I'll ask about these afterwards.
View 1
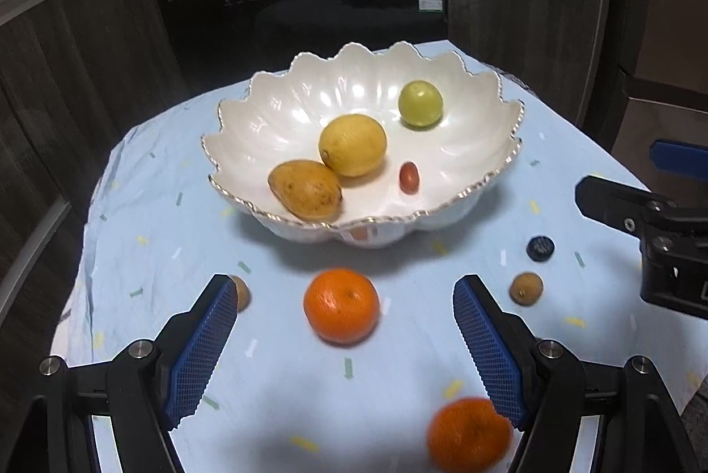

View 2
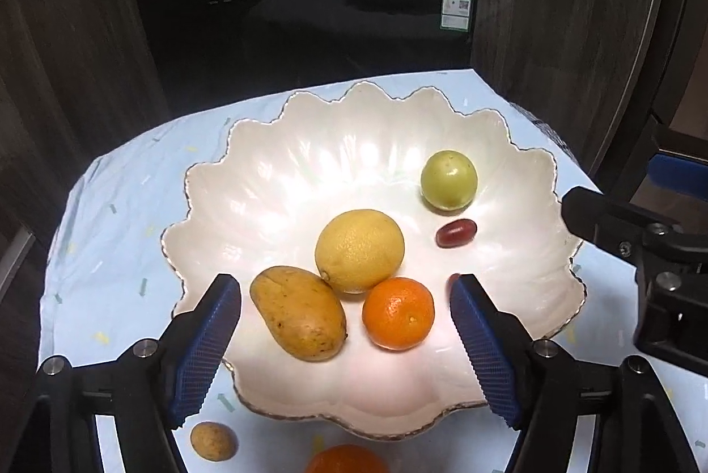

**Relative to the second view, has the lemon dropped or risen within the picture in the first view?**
risen

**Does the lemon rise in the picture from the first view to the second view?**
no

